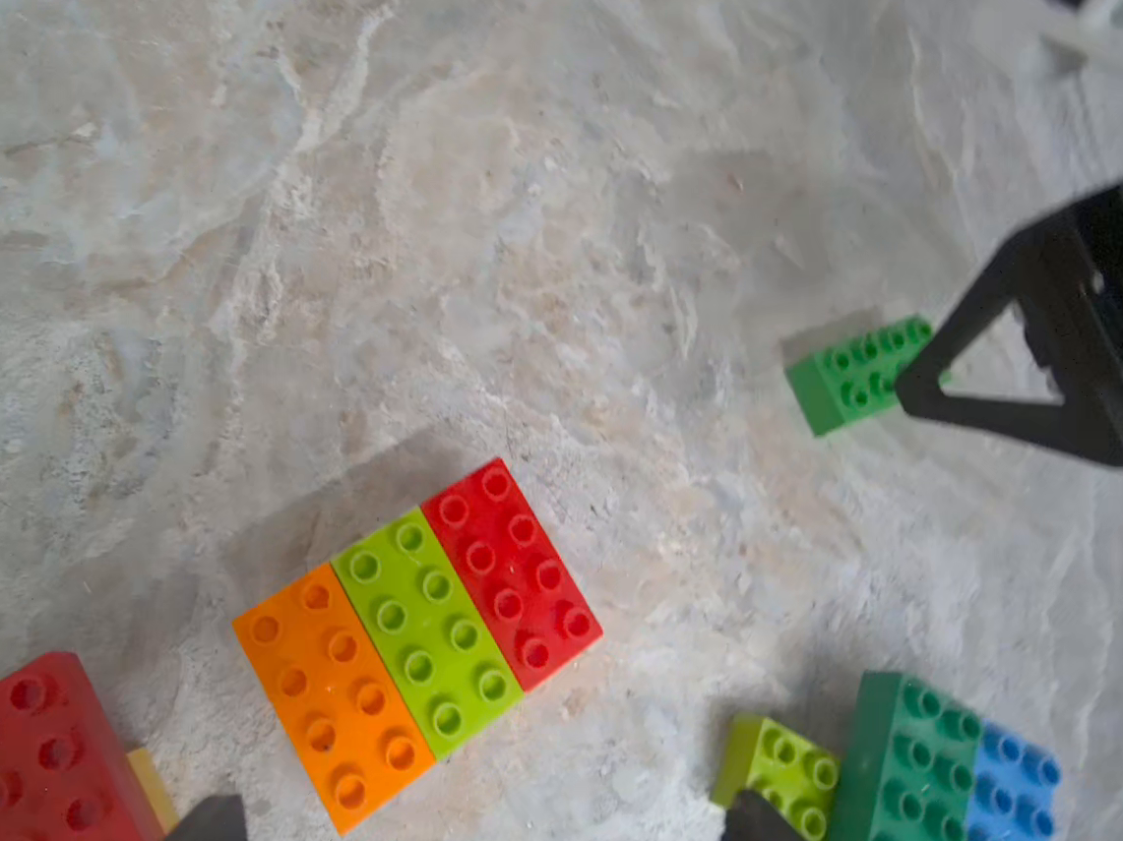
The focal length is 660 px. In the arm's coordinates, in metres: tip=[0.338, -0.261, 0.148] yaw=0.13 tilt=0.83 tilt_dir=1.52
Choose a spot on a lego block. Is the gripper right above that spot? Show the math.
Lego block: pixel (441, 654)
Spot straight below the gripper: (419, 753)
Gap right in the picture ≈ 0.006 m
Gap up in the picture ≈ 0.024 m
Picture right, in the arm's axes = (cos(yaw), sin(yaw)) = (cos(0.13), sin(0.13)) = (0.992, 0.130)
Picture up, in the arm's axes = (-sin(yaw), cos(yaw)) = (-0.130, 0.992)
Move = gap right × picture right + gap up × picture up = 0.006 × (0.992, 0.130) + 0.024 × (-0.130, 0.992) = (0.003, 0.025) m
New position = tip + move = (0.338, -0.261) + (0.003, 0.025) = (0.341, -0.236) m
Distance to move = √(0.003² + 0.025²) = 0.025 m
Lined up (within 0.02 m)? 0.025 ≥ 0.02, so no
